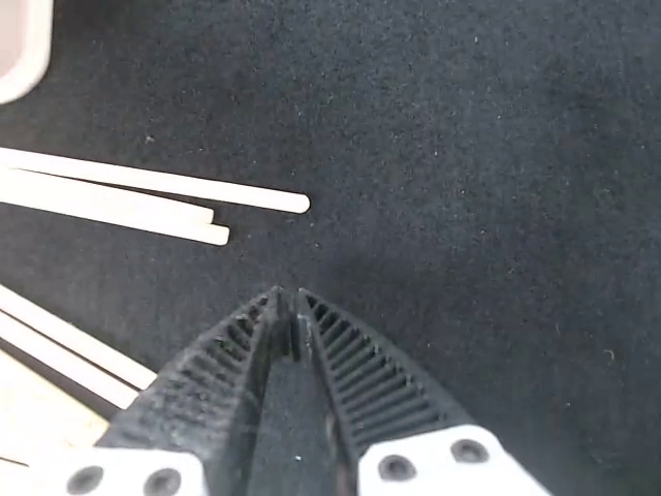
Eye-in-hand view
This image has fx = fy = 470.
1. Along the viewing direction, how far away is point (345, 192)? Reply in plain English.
The estimated depth of point (345, 192) from the camera is 15.1 cm.
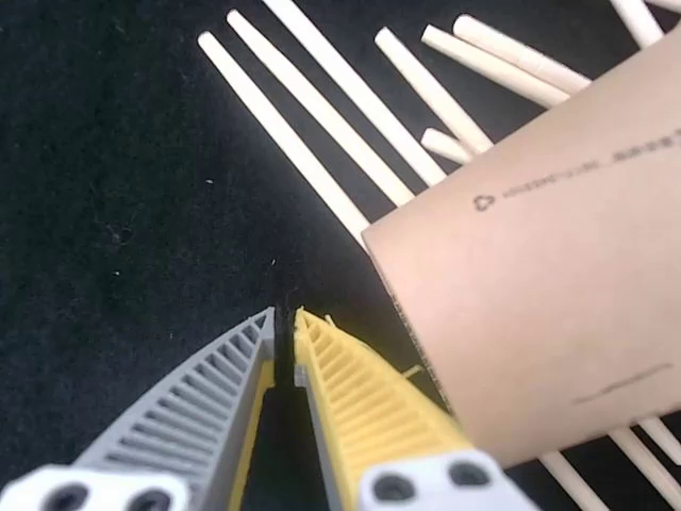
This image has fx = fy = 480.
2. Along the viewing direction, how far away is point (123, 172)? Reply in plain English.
The estimated depth of point (123, 172) from the camera is 14.7 cm.
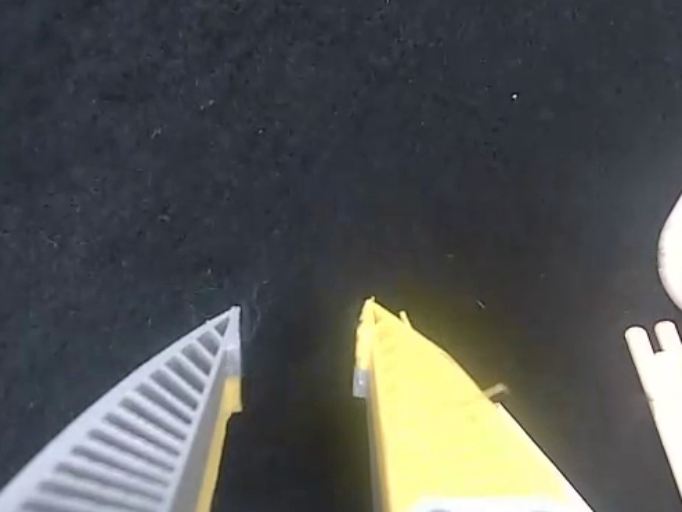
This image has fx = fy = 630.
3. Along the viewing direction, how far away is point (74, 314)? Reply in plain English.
The estimated depth of point (74, 314) from the camera is 14.0 cm.
